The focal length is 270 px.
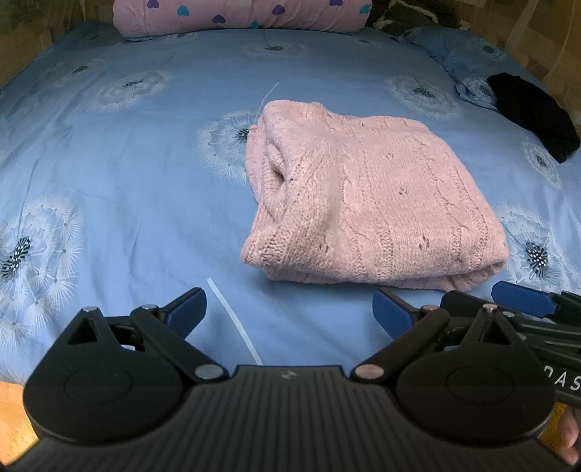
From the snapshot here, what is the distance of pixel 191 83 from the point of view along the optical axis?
1.345 feet

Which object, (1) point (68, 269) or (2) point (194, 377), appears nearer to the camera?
(2) point (194, 377)

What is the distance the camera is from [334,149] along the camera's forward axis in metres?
0.193

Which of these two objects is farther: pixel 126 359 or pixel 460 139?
pixel 460 139

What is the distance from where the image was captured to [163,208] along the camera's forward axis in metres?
0.231

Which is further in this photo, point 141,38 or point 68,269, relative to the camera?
point 141,38

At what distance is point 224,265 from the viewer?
0.199 metres

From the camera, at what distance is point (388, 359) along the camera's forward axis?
0.211 feet

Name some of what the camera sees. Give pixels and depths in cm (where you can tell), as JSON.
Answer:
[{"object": "heart pillow", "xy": [239, 14], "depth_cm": 63.1}, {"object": "black cloth", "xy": [534, 112]}, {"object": "blue bed", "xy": [127, 181], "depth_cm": 25.2}, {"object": "folded pink sweater", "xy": [367, 203], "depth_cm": 16.8}]

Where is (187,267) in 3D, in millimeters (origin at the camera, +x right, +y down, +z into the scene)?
(-77, 30, 195)

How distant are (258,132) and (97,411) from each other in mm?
262

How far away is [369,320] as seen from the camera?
17.8 centimetres

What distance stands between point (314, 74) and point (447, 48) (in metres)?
0.620

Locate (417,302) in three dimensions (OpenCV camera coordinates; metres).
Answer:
(0.099, 0.057, 0.186)

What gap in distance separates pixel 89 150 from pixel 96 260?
0.649ft

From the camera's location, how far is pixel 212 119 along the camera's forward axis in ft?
1.083

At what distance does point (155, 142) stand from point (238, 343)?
0.260 metres

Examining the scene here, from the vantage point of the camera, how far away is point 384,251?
0.152 metres
